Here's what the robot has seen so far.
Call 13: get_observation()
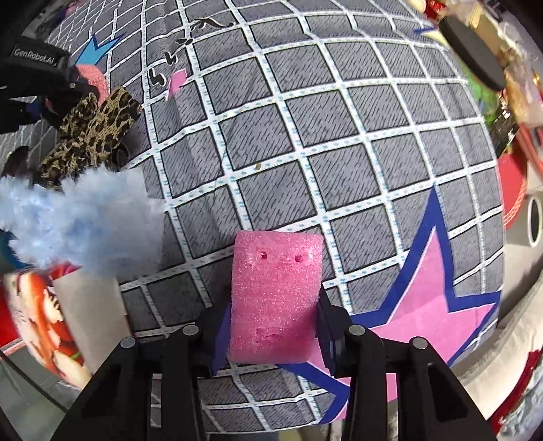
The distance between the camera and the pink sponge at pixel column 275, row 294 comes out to 9.8 cm.
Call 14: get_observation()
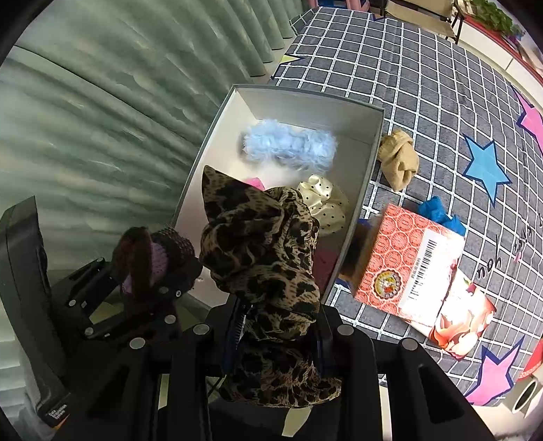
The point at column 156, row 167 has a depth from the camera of 73.0 cm.
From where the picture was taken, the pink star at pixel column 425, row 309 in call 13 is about 11.5 cm away.
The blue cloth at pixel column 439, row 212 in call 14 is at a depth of 21.0 cm.
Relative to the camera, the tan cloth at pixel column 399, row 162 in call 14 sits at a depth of 22.5 cm.
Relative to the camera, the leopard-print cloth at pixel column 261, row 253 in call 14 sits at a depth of 6.6 cm.
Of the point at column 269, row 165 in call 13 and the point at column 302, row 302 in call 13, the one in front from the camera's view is the point at column 302, row 302 in call 13.
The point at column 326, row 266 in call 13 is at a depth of 11.9 cm.
